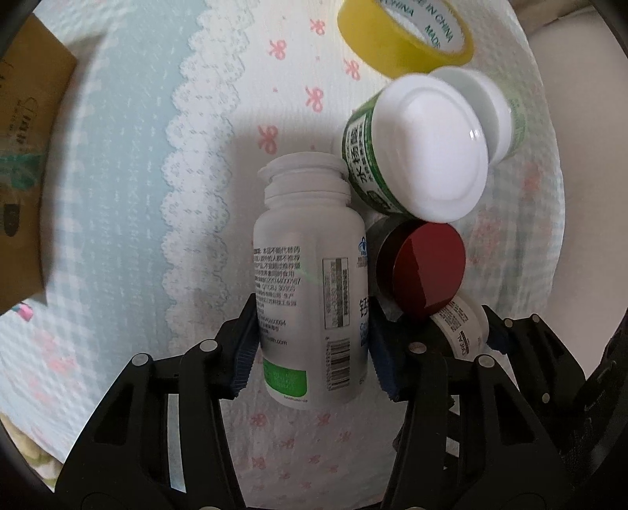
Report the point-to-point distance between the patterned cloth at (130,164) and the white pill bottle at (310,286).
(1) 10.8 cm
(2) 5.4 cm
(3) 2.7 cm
1
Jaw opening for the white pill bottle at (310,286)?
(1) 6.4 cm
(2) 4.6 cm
2
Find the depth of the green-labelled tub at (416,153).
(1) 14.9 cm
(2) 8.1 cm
2
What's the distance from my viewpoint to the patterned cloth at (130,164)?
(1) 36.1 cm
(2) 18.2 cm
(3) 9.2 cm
3
